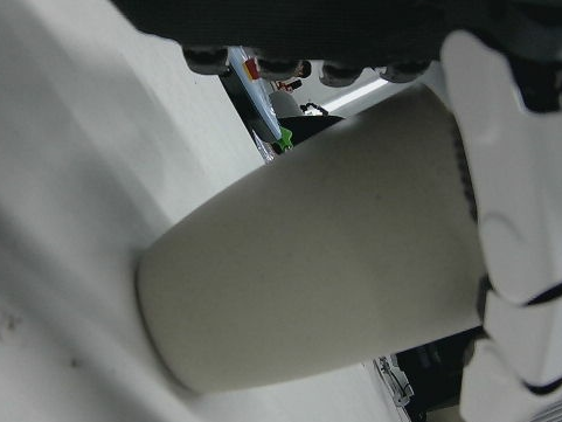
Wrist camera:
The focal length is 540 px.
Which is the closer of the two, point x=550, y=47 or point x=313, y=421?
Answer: Point x=550, y=47.
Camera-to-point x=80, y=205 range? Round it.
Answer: Around 16 cm.
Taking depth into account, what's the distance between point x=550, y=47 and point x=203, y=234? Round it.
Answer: Around 11 cm.
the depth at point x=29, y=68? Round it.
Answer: Around 16 cm.
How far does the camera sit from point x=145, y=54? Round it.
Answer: Around 31 cm.
